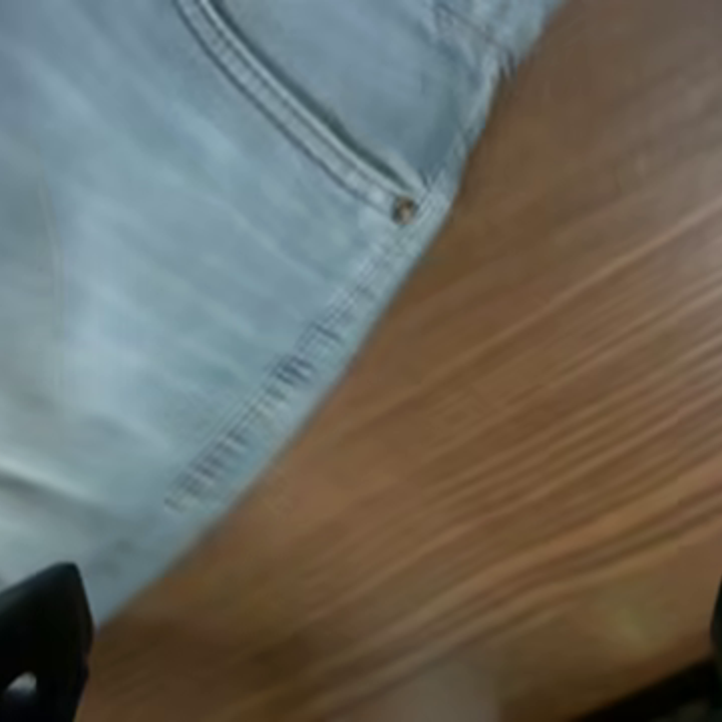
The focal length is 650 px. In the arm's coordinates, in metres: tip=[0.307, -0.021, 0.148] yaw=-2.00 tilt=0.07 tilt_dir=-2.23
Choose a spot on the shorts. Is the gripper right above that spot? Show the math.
Shorts: at (43, 263)
Going straight down, the gripper lands at: (387, 264)
Error right in the picture ≈ -0.125 m
Error up in the picture ≈ 0.001 m
Picture right, in the arm's axes = (cos(yaw), sin(yaw)) = (cos(-2.00), sin(-2.00)) = (-0.416, -0.909)
Picture up, in the arm's axes = (-sin(yaw), cos(yaw)) = (0.909, -0.416)
Move = error right × picture right + error up × picture up = -0.125 × (-0.416, -0.909) + 0.001 × (0.909, -0.416) = (0.053, 0.113) m
Target = tip + move = (0.307, -0.021) + (0.053, 0.113) = (0.360, 0.092) m
Distance to move = √(0.053² + 0.113²) = 0.125 m
Lined up (within 0.02 m)? 0.125 ≥ 0.02, so no
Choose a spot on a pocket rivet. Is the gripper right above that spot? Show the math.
Pocket rivet: at (406, 209)
Going straight down, the gripper lands at: (387, 264)
Error right in the picture ≈ 0.007 m
Error up in the picture ≈ 0.021 m
Picture right, in the arm's axes = (cos(yaw), sin(yaw)) = (cos(-2.00), sin(-2.00)) = (-0.416, -0.909)
Picture up, in the arm's axes = (-sin(yaw), cos(yaw)) = (0.909, -0.416)
Move = error right × picture right + error up × picture up = 0.007 × (-0.416, -0.909) + 0.021 × (0.909, -0.416) = (0.016, -0.015) m
Target = tip + move = (0.307, -0.021) + (0.016, -0.015) = (0.323, -0.036) m
Distance to move = √(0.016² + (-0.015)²) = 0.022 m
Lined up (within 0.02 m)? 0.022 ≥ 0.02, so no
